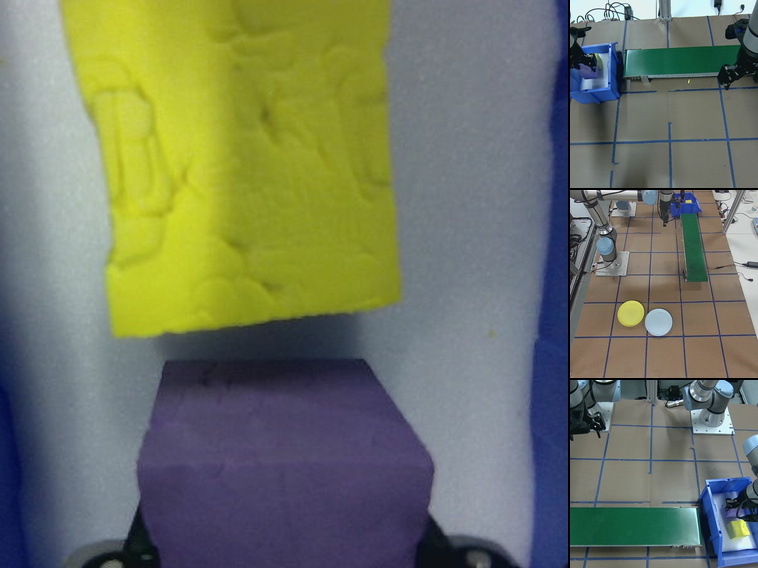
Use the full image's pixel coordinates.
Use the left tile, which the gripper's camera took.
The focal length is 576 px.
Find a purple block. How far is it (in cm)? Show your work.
Position in the image: (284, 473)
Endpoints: (138, 479), (432, 479)
Size in pixels = 432 − 138 = 294 px
Physical size ≈ 5.6 cm
Distance = focal length × physical size ÷ size in pixels = 576 × 5.6 ÷ 294 = 11.0 cm
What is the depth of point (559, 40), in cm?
16.2
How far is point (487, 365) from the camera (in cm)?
18.5
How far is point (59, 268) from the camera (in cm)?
16.7
